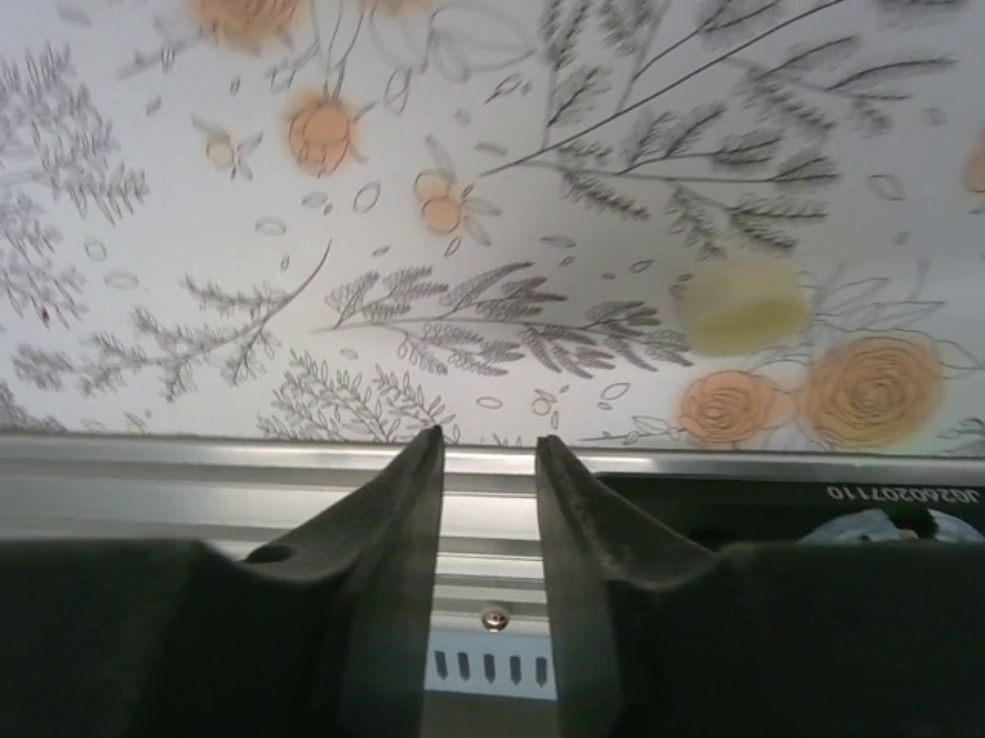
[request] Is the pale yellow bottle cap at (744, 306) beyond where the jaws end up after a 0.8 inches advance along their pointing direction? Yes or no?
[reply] yes
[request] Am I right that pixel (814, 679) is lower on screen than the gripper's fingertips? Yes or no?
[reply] yes
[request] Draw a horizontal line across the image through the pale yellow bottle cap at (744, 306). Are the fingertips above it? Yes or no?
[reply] no
